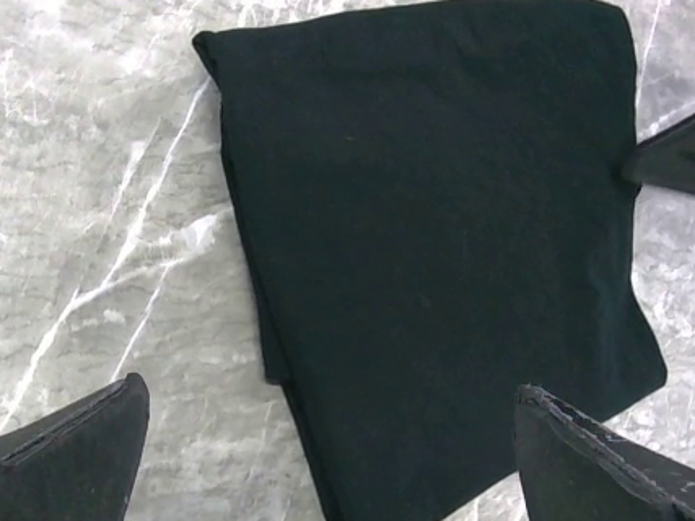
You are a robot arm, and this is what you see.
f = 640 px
Euclidean distance to the black cloth at (x=433, y=202) from fingertips (cm)	22.2
